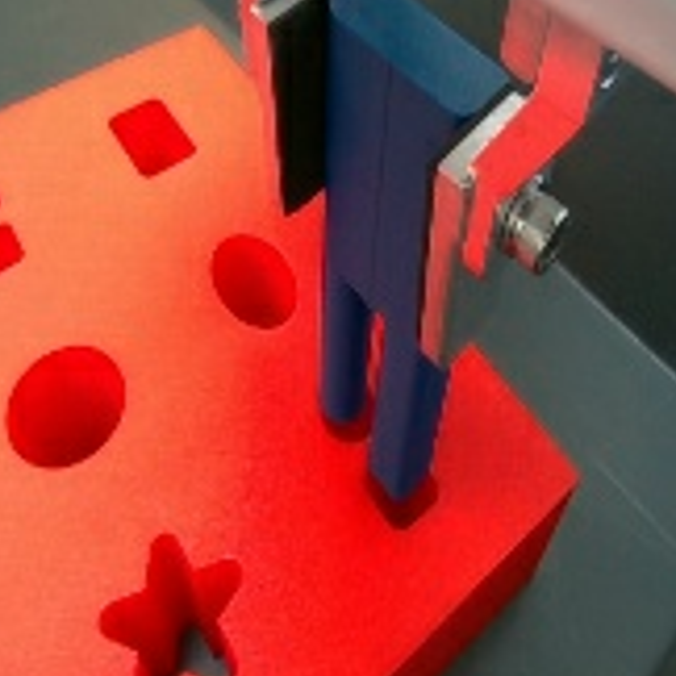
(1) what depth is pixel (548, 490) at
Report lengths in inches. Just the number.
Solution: 7.6
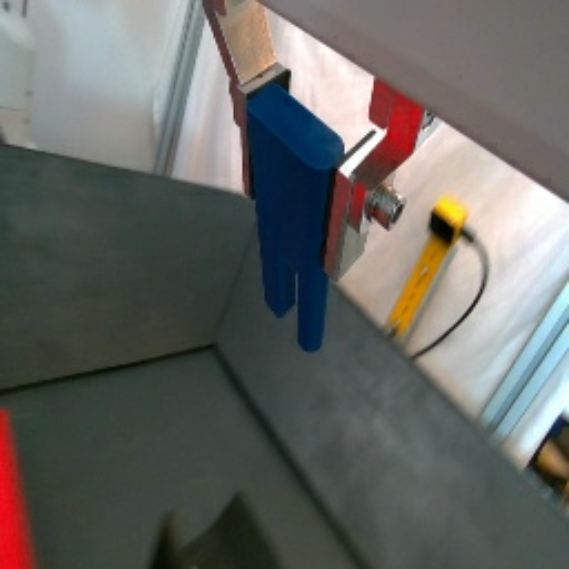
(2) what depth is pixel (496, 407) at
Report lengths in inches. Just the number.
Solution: 19.5
